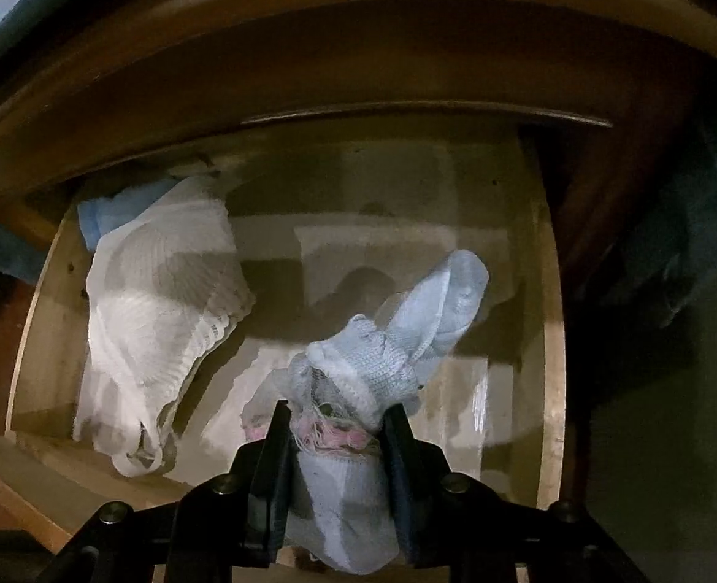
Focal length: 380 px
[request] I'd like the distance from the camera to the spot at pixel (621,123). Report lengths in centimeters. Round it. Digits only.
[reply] 10
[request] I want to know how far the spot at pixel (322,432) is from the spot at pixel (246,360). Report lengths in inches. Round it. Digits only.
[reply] 6
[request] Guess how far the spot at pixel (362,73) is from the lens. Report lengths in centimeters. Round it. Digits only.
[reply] 11
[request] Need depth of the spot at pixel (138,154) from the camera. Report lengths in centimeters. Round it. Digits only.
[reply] 15
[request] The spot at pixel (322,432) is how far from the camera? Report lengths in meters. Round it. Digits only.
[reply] 0.09
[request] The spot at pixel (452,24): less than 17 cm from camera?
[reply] Yes.
